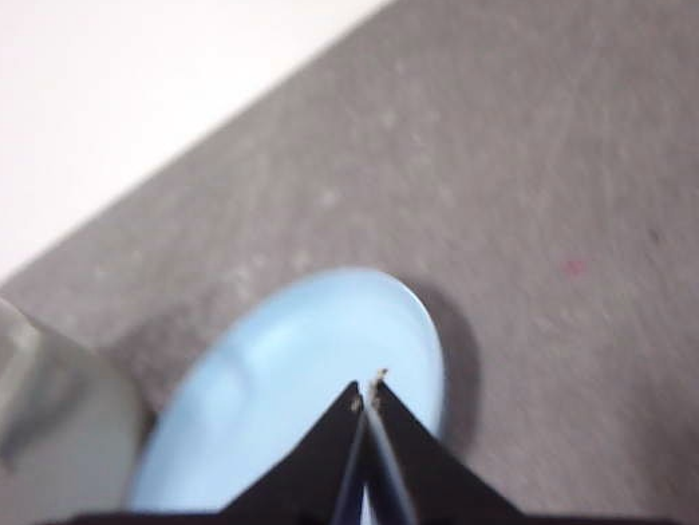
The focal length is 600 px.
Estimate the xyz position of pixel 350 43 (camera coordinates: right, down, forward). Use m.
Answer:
(0.001, -0.251, 0.701)

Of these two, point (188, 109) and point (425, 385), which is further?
point (188, 109)

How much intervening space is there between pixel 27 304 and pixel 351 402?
0.82 meters

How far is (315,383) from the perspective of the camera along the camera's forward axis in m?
0.34

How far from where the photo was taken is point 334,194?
0.49 metres

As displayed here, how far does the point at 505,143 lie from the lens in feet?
1.26

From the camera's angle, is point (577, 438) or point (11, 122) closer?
point (577, 438)

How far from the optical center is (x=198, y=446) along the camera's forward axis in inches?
14.25

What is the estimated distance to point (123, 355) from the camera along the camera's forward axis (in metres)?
0.53

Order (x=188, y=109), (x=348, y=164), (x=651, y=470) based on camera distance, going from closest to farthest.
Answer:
(x=651, y=470) < (x=348, y=164) < (x=188, y=109)

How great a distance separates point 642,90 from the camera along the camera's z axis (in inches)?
13.25

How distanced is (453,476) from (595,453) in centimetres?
15.9

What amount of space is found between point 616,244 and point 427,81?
0.28m

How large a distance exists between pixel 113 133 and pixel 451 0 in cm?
48.7

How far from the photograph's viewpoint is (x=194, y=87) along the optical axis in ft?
2.59

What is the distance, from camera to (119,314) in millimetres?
594

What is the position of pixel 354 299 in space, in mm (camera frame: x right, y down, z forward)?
(3, 22, 352)

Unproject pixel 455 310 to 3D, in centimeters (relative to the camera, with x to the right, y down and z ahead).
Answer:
(5.6, 2.5, 31.5)

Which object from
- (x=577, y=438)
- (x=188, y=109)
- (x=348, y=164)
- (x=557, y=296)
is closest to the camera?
(x=577, y=438)

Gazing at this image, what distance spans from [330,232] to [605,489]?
0.28 metres

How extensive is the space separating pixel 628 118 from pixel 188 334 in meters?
0.35

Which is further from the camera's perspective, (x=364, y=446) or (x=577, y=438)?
(x=577, y=438)

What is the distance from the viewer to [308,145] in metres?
0.58
